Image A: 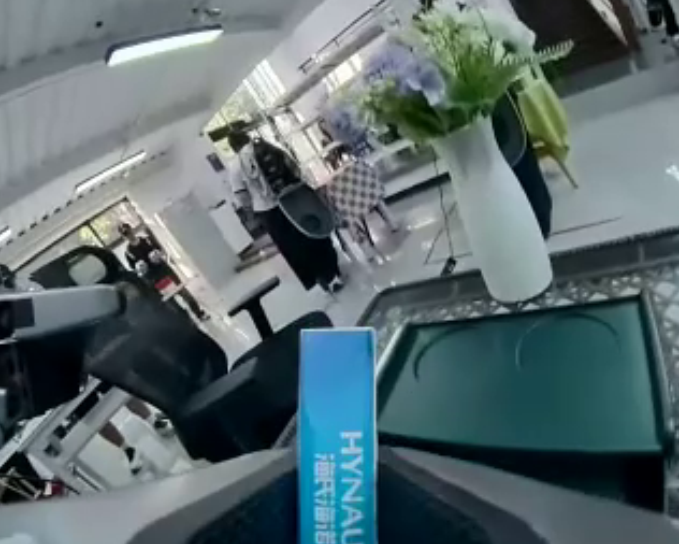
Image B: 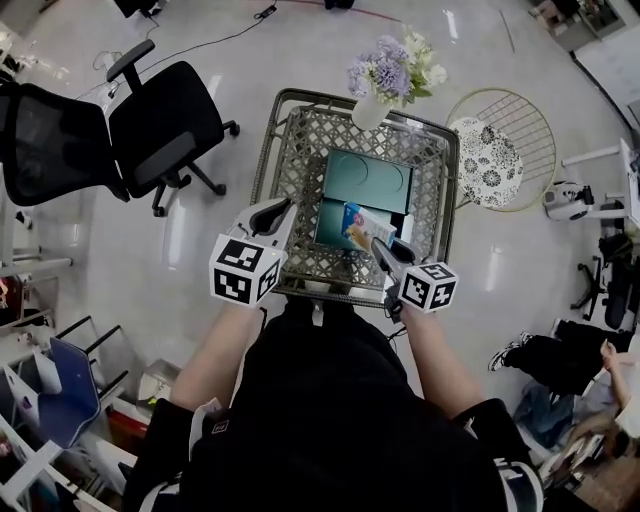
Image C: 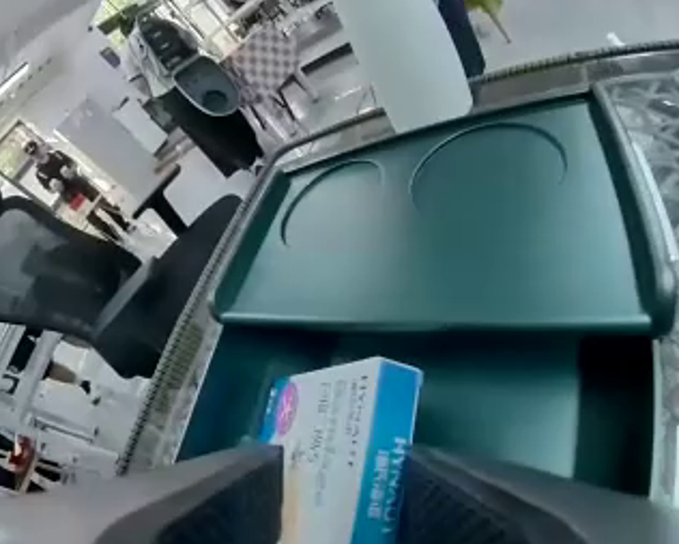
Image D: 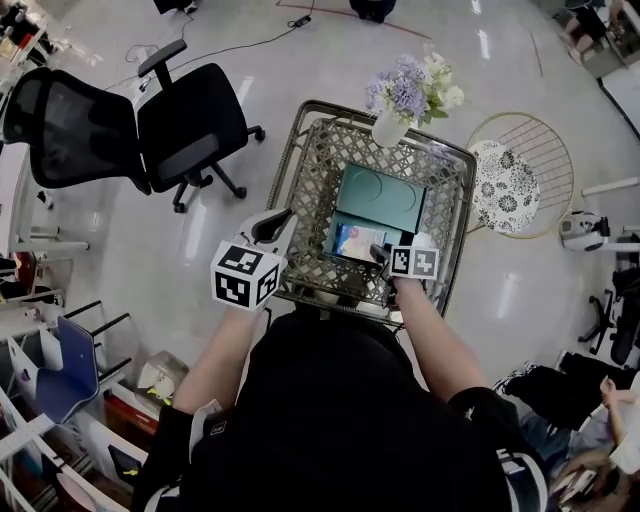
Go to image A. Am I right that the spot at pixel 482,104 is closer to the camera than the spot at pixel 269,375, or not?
yes

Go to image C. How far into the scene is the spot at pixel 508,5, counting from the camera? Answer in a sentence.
Measured from the camera, the spot at pixel 508,5 is 195.0 centimetres away.

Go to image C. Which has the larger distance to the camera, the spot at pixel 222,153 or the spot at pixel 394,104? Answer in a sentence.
Seen from the camera, of the spot at pixel 222,153 and the spot at pixel 394,104 the further one is the spot at pixel 222,153.

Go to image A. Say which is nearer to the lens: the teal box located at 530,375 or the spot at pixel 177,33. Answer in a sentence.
Comparing the teal box located at 530,375 with the spot at pixel 177,33, the nearer to the camera is the teal box located at 530,375.

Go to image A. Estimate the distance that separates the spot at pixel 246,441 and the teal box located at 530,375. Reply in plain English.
Straight-line distance, the spot at pixel 246,441 to the teal box located at 530,375: 78.9 centimetres.

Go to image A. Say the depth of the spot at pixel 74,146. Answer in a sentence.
The spot at pixel 74,146 has a depth from the camera of 314.0 centimetres.

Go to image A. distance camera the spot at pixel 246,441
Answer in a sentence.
The photo places the spot at pixel 246,441 at a depth of 79.4 centimetres.

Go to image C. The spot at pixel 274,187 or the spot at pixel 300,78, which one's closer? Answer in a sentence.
Out of the spot at pixel 300,78 and the spot at pixel 274,187, closest to the camera is the spot at pixel 274,187.

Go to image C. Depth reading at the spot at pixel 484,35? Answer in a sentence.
The depth of the spot at pixel 484,35 is 181.7 centimetres.

